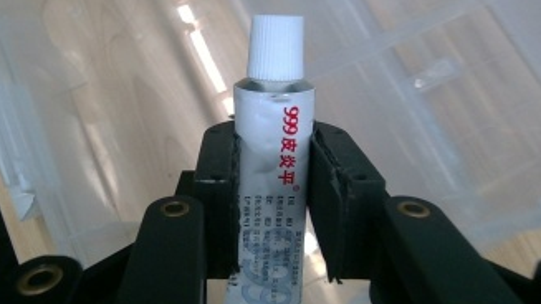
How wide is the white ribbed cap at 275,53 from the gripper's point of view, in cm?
1.4 cm
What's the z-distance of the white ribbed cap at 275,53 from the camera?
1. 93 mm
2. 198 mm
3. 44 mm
1
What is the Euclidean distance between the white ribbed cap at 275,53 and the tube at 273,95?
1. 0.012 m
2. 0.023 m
1
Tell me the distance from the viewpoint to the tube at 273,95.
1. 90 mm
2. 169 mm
1
